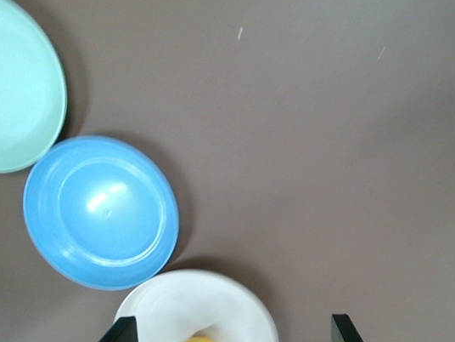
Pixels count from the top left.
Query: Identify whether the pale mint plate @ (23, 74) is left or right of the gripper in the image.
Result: left
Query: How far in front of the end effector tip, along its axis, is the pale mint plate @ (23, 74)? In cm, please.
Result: 25.0 cm
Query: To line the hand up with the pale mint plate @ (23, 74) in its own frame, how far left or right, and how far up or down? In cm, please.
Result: 26.6 cm left; 18.4 cm up
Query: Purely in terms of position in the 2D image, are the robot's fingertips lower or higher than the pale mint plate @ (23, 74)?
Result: lower
